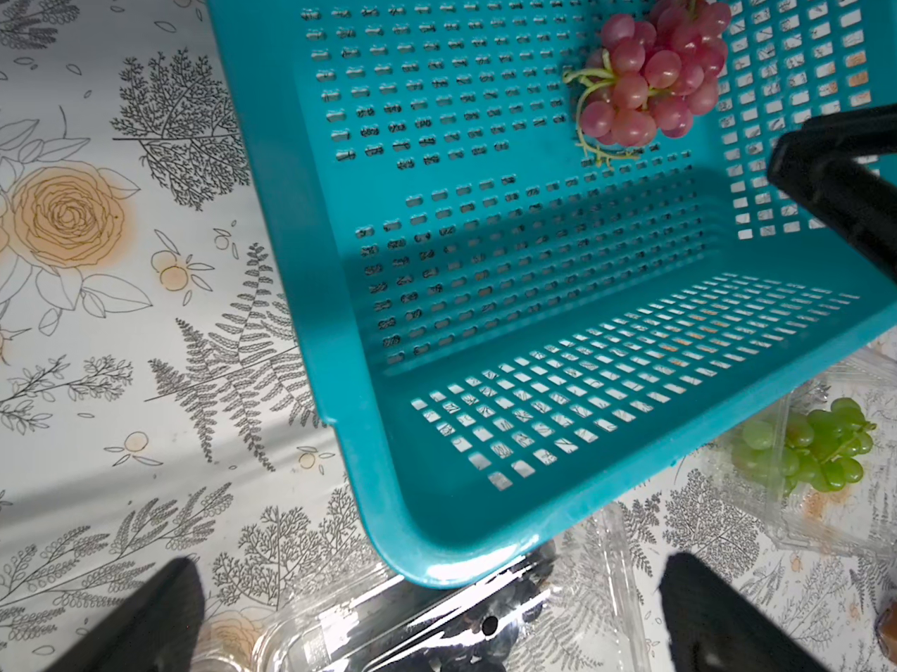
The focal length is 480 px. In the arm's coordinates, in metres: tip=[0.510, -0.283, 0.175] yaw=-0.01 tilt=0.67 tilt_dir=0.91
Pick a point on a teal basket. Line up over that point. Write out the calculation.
Teal basket: pixel (552, 314)
Spot straight below the gripper: (361, 507)
Offset right in the image ≈ 0.151 m
Offset up in the image ≈ 0.056 m
Image right, in the arm's axes = (cos(yaw), sin(yaw)) = (cos(-0.01), sin(-0.01)) = (1.000, -0.010)
Image up, in the arm's axes = (-sin(yaw), cos(yaw)) = (0.010, 1.000)
Move = offset right × image right + offset up × image up = 0.151 × (1.000, -0.010) + 0.056 × (0.010, 1.000) = (0.152, 0.054) m
New position = tip + move = (0.510, -0.283) + (0.152, 0.054) = (0.662, -0.229) m
Length of the move = √(0.152² + 0.054²) = 0.161 m
Lined up before the move (within 0.02 m)? 0.161 ≥ 0.02, so no
